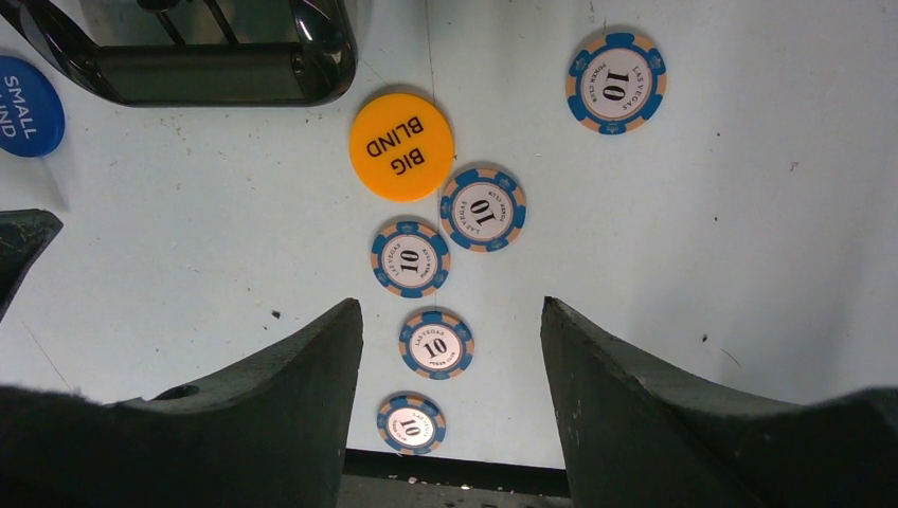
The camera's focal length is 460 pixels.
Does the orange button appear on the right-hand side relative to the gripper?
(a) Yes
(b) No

(b) No

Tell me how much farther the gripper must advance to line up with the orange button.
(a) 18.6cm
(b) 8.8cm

(b) 8.8cm

